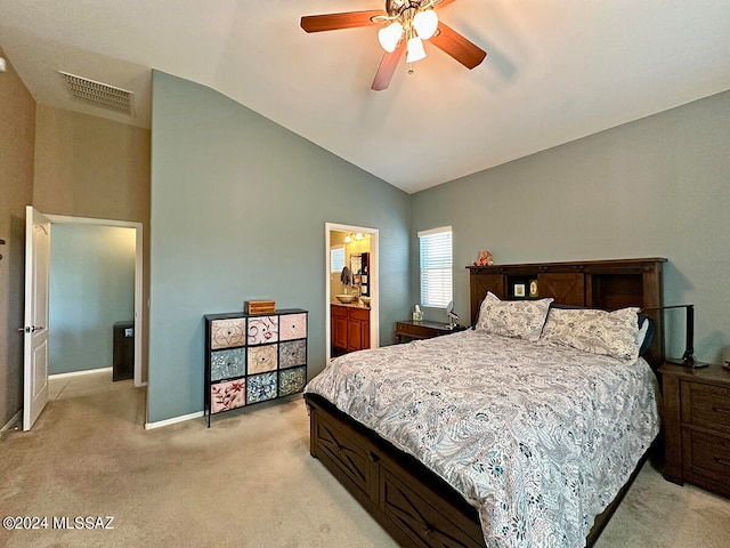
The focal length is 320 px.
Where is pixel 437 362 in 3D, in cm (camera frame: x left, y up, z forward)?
(-53, -64, 232)

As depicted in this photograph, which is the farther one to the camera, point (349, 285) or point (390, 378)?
point (349, 285)

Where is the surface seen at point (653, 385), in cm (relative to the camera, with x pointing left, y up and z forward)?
(-226, -87, 249)

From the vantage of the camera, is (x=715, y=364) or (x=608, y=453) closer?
(x=608, y=453)

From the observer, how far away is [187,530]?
5.95ft

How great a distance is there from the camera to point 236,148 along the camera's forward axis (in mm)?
3695

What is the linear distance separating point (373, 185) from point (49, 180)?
4.03m

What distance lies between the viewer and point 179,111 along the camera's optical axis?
334 centimetres

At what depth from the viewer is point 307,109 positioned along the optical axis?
361 centimetres

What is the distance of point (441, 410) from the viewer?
158 cm

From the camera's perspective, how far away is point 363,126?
376 cm

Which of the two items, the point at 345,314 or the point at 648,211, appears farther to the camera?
the point at 345,314

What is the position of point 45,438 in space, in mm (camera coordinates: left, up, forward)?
(2841, -1464, 2828)

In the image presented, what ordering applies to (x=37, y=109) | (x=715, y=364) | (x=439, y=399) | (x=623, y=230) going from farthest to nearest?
(x=37, y=109) > (x=623, y=230) > (x=715, y=364) > (x=439, y=399)

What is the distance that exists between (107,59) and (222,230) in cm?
185

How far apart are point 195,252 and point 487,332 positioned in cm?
325

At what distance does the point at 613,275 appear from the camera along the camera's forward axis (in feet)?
10.6

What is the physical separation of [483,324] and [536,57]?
2487 millimetres

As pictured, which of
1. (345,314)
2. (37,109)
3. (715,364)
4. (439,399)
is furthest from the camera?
(345,314)

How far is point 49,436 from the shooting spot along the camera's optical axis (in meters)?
2.87

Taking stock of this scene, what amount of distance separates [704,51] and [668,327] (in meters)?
2.12

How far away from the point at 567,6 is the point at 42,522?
454cm

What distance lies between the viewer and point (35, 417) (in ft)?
10.4
